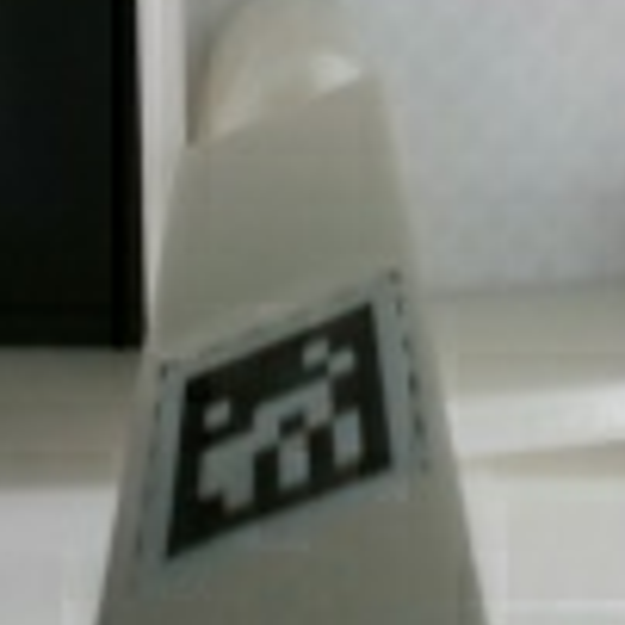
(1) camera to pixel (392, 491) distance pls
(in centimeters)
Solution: 8.9
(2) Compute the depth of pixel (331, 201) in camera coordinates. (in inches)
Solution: 4.9
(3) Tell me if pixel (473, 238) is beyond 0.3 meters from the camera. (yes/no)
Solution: no
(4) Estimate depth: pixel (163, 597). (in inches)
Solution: 3.5
